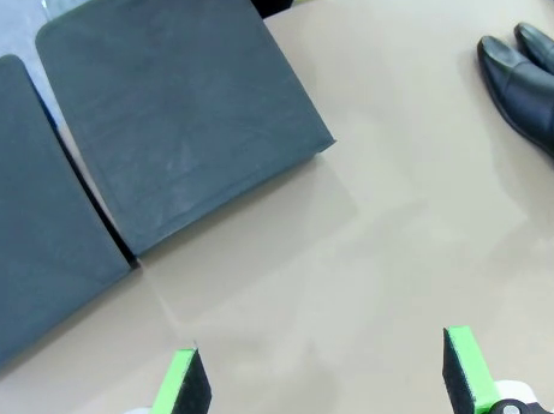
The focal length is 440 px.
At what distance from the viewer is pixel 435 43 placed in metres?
0.546

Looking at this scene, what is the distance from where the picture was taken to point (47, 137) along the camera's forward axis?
13.99 inches

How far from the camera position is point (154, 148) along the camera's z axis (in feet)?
1.244

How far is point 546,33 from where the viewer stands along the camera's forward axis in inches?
23.01

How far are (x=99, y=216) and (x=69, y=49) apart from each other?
16.7 cm

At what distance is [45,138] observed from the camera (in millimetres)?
355

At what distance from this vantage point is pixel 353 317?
0.418 m

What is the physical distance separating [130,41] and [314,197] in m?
0.246

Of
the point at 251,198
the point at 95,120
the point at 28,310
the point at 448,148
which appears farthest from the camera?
the point at 448,148

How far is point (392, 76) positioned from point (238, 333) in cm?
35.7

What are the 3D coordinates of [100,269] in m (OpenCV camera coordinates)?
(-0.152, 0.052, 0.351)

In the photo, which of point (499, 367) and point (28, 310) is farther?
point (499, 367)

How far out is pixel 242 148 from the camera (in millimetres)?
394

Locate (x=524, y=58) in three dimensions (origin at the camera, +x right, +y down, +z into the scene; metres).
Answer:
(0.332, -0.209, 0.504)

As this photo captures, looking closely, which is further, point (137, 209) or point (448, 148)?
point (448, 148)

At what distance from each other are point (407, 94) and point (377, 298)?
0.840 ft

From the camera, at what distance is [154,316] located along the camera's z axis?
40.5cm

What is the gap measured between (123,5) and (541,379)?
60.3 centimetres

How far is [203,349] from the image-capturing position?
0.398 m

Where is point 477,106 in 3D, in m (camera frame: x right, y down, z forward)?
(0.258, -0.134, 0.515)

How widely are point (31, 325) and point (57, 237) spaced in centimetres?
8.2

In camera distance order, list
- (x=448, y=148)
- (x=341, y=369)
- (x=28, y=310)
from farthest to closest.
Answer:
1. (x=448, y=148)
2. (x=341, y=369)
3. (x=28, y=310)
